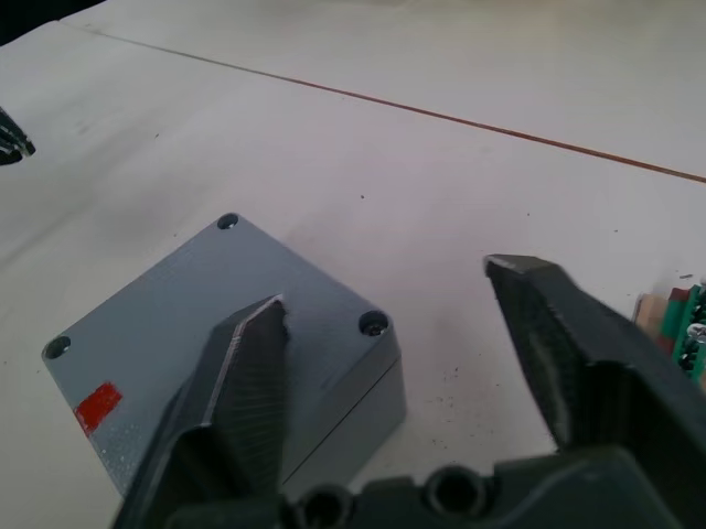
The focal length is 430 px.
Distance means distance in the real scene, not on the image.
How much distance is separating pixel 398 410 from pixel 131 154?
236mm

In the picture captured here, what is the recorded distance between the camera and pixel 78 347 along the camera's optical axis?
11.4 cm

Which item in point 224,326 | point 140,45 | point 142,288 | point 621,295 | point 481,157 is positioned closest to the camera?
point 224,326

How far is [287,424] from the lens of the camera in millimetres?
90

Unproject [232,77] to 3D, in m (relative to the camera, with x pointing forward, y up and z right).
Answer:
(0.321, 0.138, -0.091)

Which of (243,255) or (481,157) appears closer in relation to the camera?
(243,255)

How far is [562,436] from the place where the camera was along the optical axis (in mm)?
71

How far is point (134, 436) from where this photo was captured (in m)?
0.094

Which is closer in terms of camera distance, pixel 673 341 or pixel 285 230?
pixel 673 341

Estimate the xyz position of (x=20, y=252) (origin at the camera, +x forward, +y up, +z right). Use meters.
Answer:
(0.223, 0.005, -0.175)

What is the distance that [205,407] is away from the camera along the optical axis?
66 millimetres

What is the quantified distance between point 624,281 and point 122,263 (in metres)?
0.226

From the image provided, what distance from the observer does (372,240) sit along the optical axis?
197mm

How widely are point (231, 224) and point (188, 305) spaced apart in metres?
0.032

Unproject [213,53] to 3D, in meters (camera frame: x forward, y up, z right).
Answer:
(0.353, 0.173, -0.116)

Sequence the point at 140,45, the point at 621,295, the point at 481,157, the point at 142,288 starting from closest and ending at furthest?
the point at 142,288 < the point at 621,295 < the point at 481,157 < the point at 140,45

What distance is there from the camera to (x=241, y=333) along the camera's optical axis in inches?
3.42

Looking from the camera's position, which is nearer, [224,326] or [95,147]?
[224,326]

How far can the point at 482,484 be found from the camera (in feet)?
0.200

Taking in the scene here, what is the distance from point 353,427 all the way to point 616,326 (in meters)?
0.071

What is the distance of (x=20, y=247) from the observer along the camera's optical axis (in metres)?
0.226

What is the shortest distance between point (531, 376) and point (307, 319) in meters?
0.053

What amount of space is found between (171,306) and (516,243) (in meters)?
0.142
